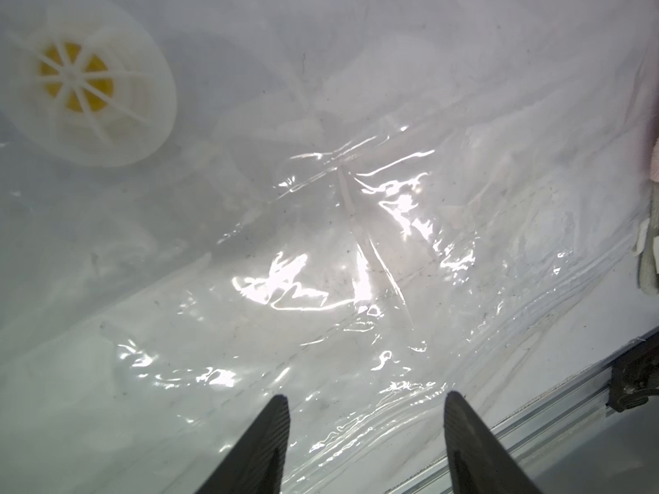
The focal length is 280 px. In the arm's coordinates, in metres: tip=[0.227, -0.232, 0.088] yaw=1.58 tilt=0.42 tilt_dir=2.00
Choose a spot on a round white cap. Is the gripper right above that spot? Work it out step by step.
Round white cap: at (76, 82)
Where the gripper would land: (305, 304)
Gap right in the image ≈ -0.078 m
Gap up in the image ≈ 0.100 m
Image right, in the arm's axes = (cos(yaw), sin(yaw)) = (cos(1.58), sin(1.58)) = (-0.009, 1.000)
Image up, in the arm's axes = (-sin(yaw), cos(yaw)) = (-1.000, -0.009)
Move = gap right × image right + gap up × image up = -0.078 × (-0.009, 1.000) + 0.100 × (-1.000, -0.009) = (-0.099, -0.079) m
New position = tip + move = (0.227, -0.232) + (-0.099, -0.079) = (0.128, -0.311) m
Length of the move = √((-0.099)² + (-0.079)²) = 0.127 m
Lined up (within 0.02 m)? 0.127 ≥ 0.02, so no
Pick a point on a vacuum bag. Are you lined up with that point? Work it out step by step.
Vacuum bag: at (310, 271)
Where the gripper would land: (305, 304)
Gap right in the image ≈ 0.003 m
Gap up in the image ≈ 0.018 m
Image right, in the arm's axes = (cos(yaw), sin(yaw)) = (cos(1.58), sin(1.58)) = (-0.009, 1.000)
Image up, in the arm's axes = (-sin(yaw), cos(yaw)) = (-1.000, -0.009)
Move = gap right × image right + gap up × image up = 0.003 × (-0.009, 1.000) + 0.018 × (-1.000, -0.009) = (-0.018, 0.003) m
New position = tip + move = (0.227, -0.232) + (-0.018, 0.003) = (0.209, -0.229) m
Length of the move = √((-0.018)² + 0.003²) = 0.018 m
Lined up (within 0.02 m)? 0.018 < 0.02, so yes
